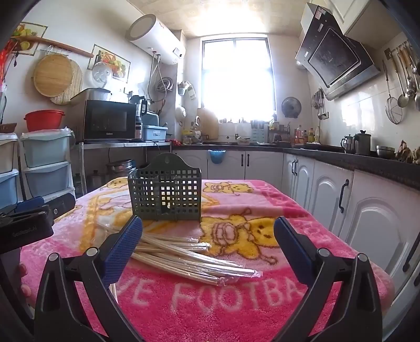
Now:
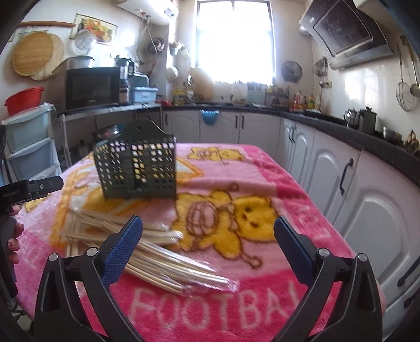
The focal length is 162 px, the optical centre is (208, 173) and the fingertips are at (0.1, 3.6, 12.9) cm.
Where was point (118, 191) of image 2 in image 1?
[148, 214]
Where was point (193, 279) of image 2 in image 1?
[224, 272]
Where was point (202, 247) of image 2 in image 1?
[227, 253]
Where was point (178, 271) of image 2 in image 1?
[211, 267]
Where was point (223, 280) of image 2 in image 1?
[249, 270]
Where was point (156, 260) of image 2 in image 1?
[191, 261]
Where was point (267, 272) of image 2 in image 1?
[283, 266]
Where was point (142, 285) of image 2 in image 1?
[182, 280]
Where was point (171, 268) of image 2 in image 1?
[205, 265]
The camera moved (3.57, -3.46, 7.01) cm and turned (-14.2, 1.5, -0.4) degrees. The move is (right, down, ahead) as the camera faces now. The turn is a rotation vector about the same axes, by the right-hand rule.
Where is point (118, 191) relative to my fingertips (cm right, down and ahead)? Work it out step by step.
In image 1: (148, 214)
Lens distortion: too large to triangulate
Depth: about 31.0 cm
Right of the camera: about -19.6 cm
Down from the camera: about 4.1 cm
Offset = (right, down, depth) - fingertips = (-19.6, 4.1, 31.0) - (0.1, 3.6, 12.9) = (-19.7, 0.5, 18.1) cm
Between the fingers? no
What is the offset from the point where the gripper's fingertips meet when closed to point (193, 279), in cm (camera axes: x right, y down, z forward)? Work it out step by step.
In image 1: (224, 272)
Lens distortion: significant, but it mostly cancels in the depth
With the camera's turn undone = (224, 272) rotated by (14.2, -1.5, 0.4) degrees = (218, 223)
Shift in y = 223 - 279 = -56 px
Pixels from centre = 223 - 173 = 50 px
Depth = (focal length * move down - pixels from centre * move ahead) / shift = (162 * (-3.46) - 50 * 7.01) / (-56) = (-560.52 - 350.5) / (-56) = -911.02 / (-56) = 16.3 cm
Right of the camera: about -1.8 cm
Down from the camera: about 12.8 cm
Offset = (right, down, depth) - fingertips = (-1.8, 12.8, 16.3) - (0.1, 3.6, 12.9) = (-1.9, 9.2, 3.4) cm
Between the fingers? no
